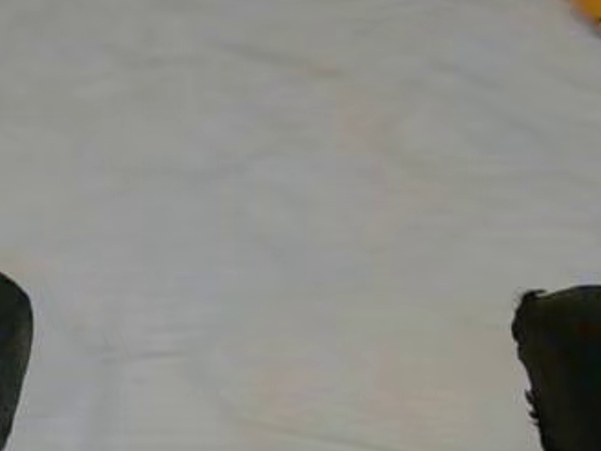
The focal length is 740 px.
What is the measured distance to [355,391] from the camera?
0.965 ft

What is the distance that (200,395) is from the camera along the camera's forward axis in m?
0.28

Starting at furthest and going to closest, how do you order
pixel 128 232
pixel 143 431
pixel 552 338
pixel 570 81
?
pixel 570 81 > pixel 128 232 > pixel 143 431 > pixel 552 338

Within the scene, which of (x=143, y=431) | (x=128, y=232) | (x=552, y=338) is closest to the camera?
(x=552, y=338)

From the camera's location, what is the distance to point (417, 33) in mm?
555

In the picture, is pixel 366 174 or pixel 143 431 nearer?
pixel 143 431

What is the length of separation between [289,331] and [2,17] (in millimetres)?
383

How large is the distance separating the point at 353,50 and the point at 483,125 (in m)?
0.12

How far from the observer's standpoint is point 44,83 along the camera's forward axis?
0.47 m

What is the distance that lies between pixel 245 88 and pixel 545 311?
39.6 centimetres

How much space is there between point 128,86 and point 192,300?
0.20m

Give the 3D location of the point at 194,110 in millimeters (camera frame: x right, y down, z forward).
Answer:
(-66, -71, 454)

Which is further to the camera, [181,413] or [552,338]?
[181,413]

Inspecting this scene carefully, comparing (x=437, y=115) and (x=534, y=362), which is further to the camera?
(x=437, y=115)

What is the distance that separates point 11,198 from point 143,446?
0.17 metres

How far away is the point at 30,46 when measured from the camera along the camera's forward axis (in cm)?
51.2

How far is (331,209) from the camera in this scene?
385 mm

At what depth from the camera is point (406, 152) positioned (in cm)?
43.0

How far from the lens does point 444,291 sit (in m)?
0.34

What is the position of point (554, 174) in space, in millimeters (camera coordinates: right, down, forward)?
(137, -28, 421)

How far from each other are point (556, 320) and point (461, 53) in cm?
46.0

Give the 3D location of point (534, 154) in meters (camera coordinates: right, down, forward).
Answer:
(0.131, -0.040, 0.435)

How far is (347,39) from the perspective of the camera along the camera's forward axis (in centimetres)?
54.3
